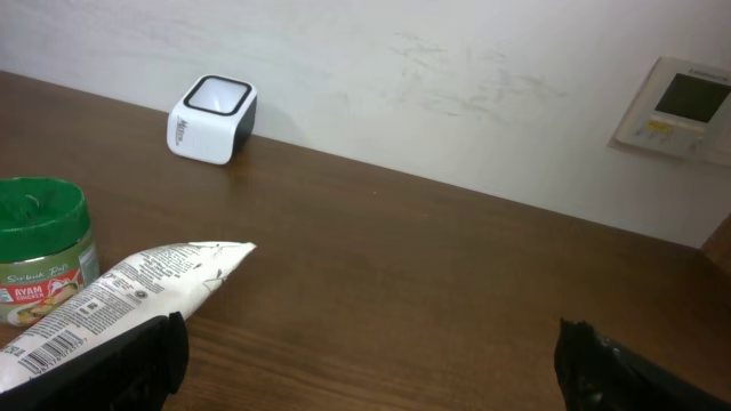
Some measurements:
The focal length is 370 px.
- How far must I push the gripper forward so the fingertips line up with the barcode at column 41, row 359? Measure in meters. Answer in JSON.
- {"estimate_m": 0.07}
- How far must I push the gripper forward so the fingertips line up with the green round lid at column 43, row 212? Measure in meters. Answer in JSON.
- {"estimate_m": 0.14}
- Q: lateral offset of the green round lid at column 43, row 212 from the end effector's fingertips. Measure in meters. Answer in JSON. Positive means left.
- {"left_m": 0.20}
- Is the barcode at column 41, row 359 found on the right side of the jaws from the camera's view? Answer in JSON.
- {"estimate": false}
